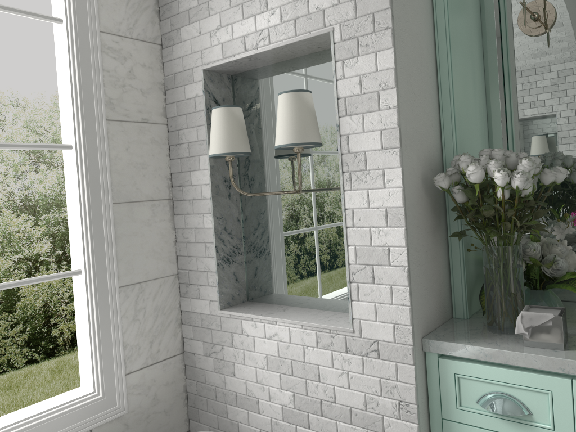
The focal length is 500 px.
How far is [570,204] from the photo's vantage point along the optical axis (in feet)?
6.78

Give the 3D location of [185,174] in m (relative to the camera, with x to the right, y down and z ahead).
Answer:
(-0.48, -0.10, 2.35)

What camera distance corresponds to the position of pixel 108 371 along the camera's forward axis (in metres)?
2.12

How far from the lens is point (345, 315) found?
6.60ft

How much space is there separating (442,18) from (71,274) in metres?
1.79

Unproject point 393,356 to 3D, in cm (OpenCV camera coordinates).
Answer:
(37, 56, 173)

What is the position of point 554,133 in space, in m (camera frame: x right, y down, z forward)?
(1.12, -0.26, 2.09)

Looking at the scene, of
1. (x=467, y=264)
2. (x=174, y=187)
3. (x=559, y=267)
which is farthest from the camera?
(x=174, y=187)

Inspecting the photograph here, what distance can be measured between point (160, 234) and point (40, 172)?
17.9 feet

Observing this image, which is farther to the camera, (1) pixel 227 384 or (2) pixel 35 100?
(2) pixel 35 100

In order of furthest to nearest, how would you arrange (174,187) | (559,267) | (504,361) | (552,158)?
(174,187) > (552,158) > (559,267) > (504,361)

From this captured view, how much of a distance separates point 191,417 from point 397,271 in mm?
1379

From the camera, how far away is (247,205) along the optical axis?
2367 millimetres

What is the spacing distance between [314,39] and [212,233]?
0.96 metres

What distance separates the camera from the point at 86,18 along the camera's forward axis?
2.11 m

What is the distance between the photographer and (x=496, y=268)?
5.61 ft

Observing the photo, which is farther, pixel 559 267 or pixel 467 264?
pixel 467 264

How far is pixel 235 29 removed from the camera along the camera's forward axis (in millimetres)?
2101

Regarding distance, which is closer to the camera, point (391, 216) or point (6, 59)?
point (391, 216)

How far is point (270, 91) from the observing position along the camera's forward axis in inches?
88.3

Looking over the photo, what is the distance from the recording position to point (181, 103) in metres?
2.34

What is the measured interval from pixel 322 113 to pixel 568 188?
1066 millimetres

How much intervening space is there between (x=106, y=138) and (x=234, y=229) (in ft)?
2.30
